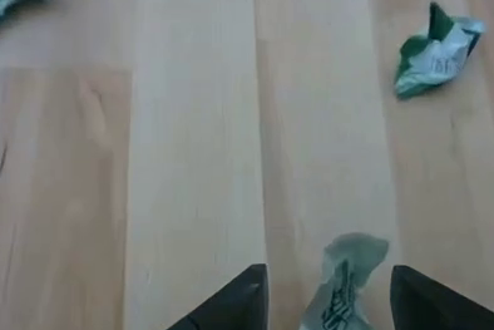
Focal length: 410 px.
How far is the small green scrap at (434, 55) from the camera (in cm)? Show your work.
Actual span ≈ 2.3 cm
Opposite edges: (407, 39), (459, 70)
Span in pixels = √((459 - 407)² + (70 - 39)²) = 61 px
Distance from the camera = focal length × actual span / span in pixels = 410 × 2.3 / 61 = 15.5 cm
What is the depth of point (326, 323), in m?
0.116
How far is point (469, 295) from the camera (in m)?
0.136
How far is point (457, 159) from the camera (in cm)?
14.9
